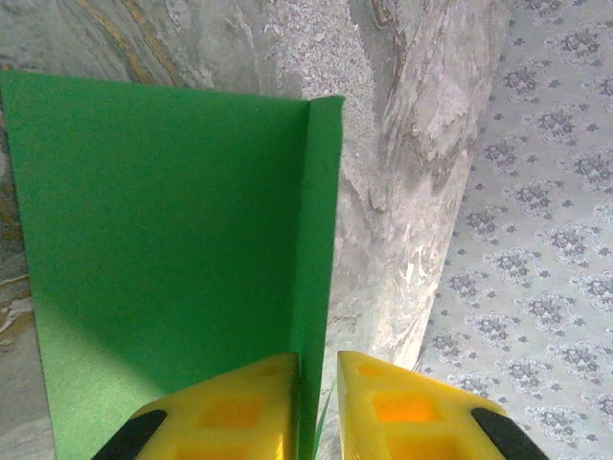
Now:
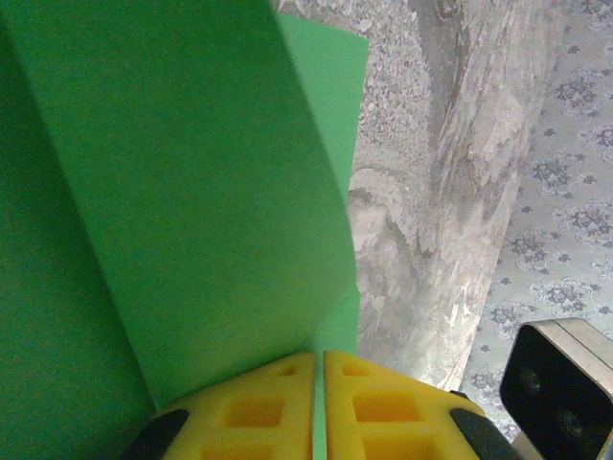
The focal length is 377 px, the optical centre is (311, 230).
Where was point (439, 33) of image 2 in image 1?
[378, 37]
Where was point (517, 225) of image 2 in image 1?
[471, 201]
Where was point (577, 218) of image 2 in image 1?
[522, 194]
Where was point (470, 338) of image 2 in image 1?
[429, 301]
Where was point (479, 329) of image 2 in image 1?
[439, 295]
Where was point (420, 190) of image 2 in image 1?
[369, 157]
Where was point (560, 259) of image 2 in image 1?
[508, 230]
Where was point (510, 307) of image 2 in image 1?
[465, 275]
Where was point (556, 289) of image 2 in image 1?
[505, 257]
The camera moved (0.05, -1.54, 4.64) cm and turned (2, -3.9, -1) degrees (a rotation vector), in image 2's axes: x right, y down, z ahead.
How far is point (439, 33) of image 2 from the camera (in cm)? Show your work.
In image 1: (378, 37)
Lens distortion: small
With the camera's turn undone = (378, 37) rotated by (-2, 3.9, 1) degrees = (407, 52)
Parallax in x = 407 - 439 = -32 px
Pixels from centre = 407 - 311 = 96 px
Depth = (focal length × move right - pixels from centre × move ahead) / parallax = (377 × 0.05 - 96 × 4.64) / (-32) = (18.85 - 445.44) / (-32) = -426.59 / (-32) = 13.3 cm
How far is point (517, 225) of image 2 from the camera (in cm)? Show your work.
In image 1: (471, 201)
Lens distortion: small
With the camera's turn undone = (471, 201) rotated by (-2, 3.9, 1) degrees = (502, 217)
Parallax in x = 502 - 517 = -15 px
Pixels from centre = 502 - 311 = 191 px
Depth = (focal length × move right - pixels from centre × move ahead) / parallax = (377 × 0.05 - 191 × 4.64) / (-15) = (18.85 - 886.24) / (-15) = -867.39 / (-15) = 57.8 cm
